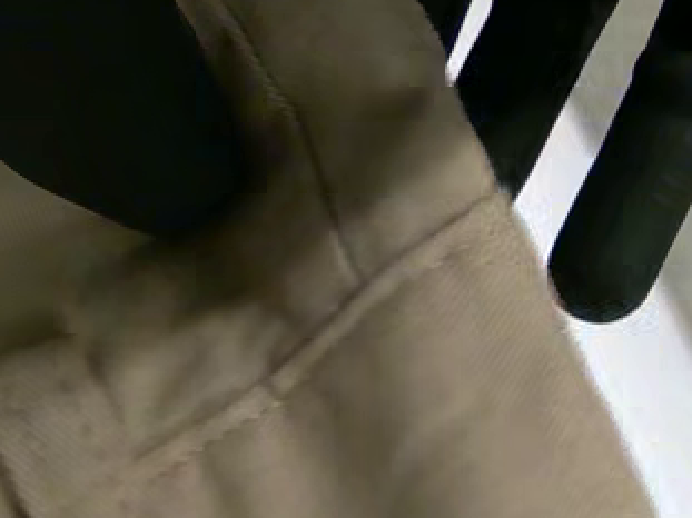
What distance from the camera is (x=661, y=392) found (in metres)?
0.518

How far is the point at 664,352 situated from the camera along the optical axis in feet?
1.828

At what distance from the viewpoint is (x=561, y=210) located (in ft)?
1.702

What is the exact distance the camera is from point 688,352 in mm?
602
